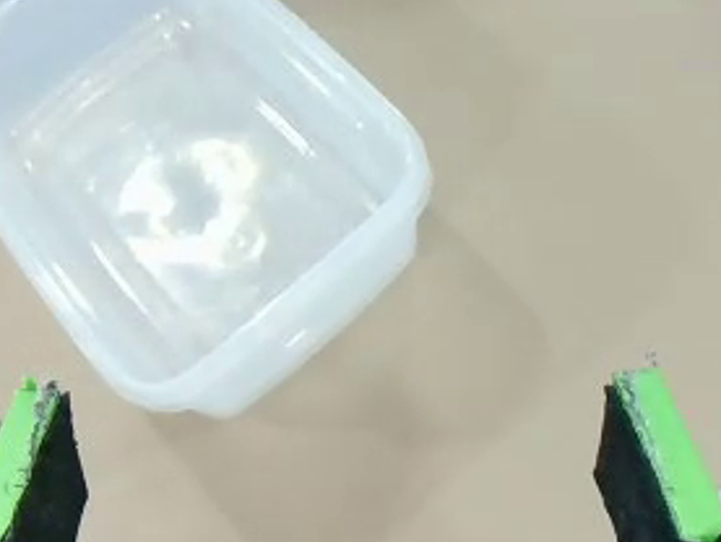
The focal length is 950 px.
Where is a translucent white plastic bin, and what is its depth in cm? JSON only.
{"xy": [206, 191], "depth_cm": 63.7}
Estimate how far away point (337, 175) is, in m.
0.623
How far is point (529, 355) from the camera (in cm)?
54.2
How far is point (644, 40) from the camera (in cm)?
63.2
